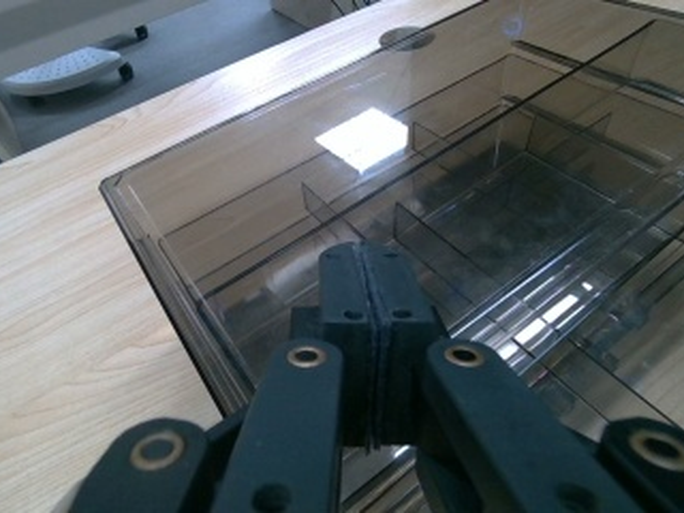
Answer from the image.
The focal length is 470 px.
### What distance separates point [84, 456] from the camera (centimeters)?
19.9 cm

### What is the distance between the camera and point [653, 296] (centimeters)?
23.0 cm

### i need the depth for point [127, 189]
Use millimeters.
157 mm

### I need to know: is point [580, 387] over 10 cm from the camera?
yes

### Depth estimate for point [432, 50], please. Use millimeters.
228 mm

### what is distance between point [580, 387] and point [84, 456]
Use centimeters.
22.0 cm

